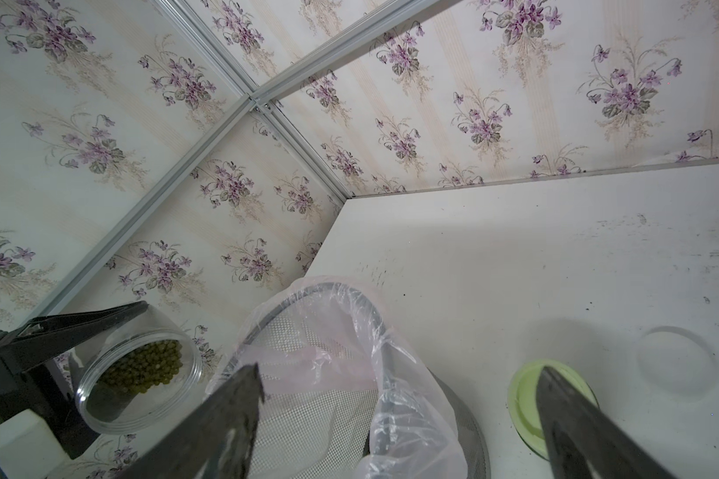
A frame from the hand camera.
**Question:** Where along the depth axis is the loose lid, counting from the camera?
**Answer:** 0.340 m

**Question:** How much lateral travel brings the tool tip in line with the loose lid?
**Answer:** 0.325 m right

